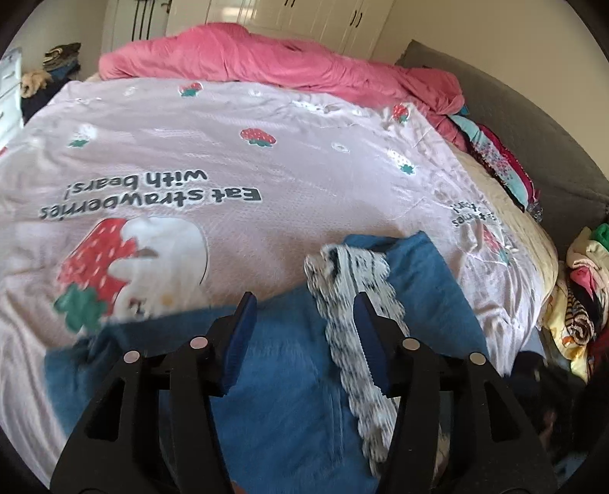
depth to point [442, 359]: 6.8 centimeters.
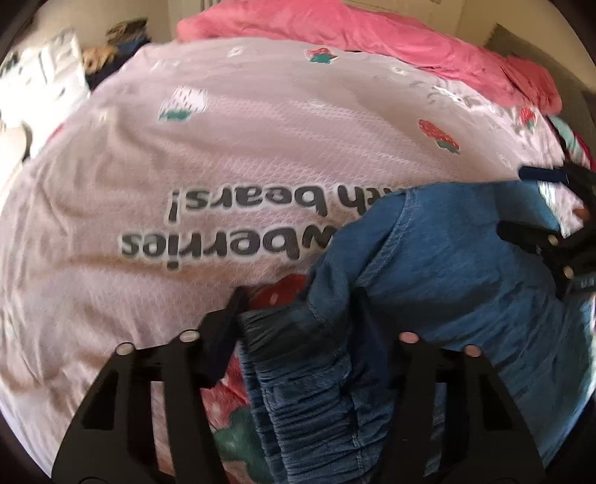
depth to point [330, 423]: 7.6 centimeters.
